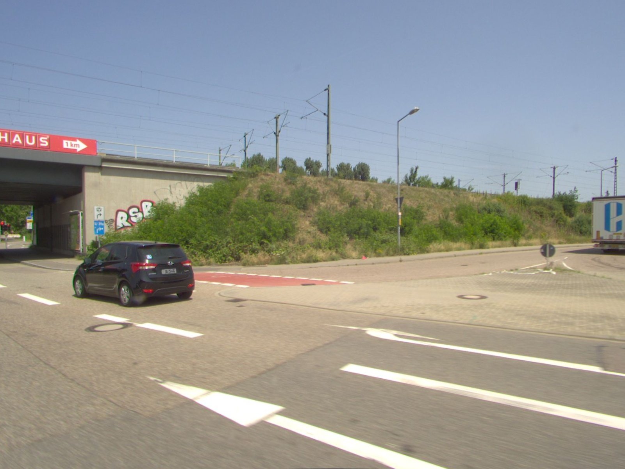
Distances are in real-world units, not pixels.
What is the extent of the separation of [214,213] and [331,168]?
14579 millimetres

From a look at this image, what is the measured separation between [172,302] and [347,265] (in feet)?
36.5

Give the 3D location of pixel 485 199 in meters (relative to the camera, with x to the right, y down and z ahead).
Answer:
(21.60, -4.21, 46.94)

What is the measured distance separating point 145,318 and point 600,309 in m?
9.90

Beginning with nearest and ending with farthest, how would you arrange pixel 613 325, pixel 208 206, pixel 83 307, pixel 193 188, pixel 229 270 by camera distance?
1. pixel 613 325
2. pixel 83 307
3. pixel 229 270
4. pixel 208 206
5. pixel 193 188

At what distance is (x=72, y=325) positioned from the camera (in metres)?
7.64

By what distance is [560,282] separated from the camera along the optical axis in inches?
511

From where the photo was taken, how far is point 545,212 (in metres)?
48.6

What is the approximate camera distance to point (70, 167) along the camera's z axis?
1095 inches

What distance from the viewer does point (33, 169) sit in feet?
86.4

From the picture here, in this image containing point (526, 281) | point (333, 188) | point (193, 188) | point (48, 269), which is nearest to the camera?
point (526, 281)

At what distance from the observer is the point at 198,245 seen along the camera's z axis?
888 inches

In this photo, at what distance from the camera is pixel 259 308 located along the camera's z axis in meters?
9.22

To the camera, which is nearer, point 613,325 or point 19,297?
point 613,325

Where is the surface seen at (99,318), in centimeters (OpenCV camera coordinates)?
(-444, 170, 822)

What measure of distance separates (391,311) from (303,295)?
3.24 meters

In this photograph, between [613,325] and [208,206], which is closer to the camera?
[613,325]

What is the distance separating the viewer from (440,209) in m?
39.2

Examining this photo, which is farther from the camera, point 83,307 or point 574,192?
point 574,192

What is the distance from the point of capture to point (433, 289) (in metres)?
12.0

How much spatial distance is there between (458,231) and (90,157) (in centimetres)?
2911

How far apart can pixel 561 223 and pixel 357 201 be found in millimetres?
30949

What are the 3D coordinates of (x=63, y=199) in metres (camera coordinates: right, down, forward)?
(-24.27, -3.27, 38.89)
